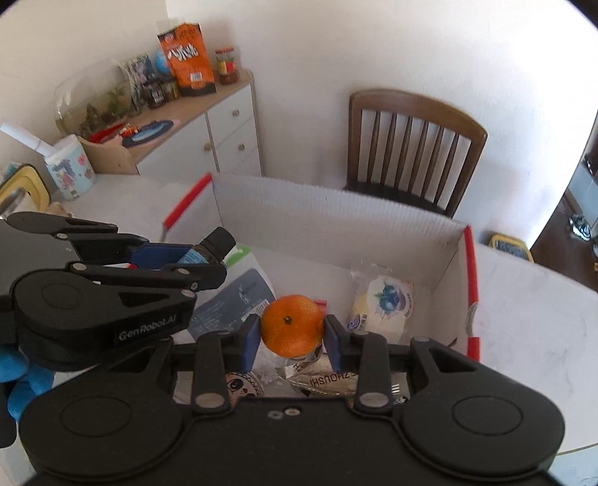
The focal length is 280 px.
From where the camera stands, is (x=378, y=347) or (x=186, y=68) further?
(x=186, y=68)

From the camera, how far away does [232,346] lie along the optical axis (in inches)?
3.82

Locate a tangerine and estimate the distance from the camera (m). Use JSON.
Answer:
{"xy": [292, 325], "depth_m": 0.134}

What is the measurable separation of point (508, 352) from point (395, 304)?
0.569 feet

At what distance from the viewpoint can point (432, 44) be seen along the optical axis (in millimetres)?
587

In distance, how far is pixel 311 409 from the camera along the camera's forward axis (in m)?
0.055

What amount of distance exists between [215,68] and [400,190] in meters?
0.816

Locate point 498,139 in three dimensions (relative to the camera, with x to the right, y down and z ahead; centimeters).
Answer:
(72.0, -40.5, 71.6)

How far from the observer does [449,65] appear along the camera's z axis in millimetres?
618

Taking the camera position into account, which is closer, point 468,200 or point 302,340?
point 302,340

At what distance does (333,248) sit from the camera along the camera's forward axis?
12.36 inches

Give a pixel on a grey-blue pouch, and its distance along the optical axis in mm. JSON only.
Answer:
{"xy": [239, 299], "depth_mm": 267}

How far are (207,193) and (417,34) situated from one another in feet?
2.676

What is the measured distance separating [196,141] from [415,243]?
657 mm

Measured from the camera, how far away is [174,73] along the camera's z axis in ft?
2.382

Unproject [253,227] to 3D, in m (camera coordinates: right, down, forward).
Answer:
(-0.047, -0.033, 0.335)

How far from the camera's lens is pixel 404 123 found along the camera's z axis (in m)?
0.803

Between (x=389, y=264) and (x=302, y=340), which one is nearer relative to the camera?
(x=302, y=340)

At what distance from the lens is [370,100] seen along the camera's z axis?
758 mm

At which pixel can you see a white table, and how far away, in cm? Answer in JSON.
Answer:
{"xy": [523, 299], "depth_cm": 28.4}
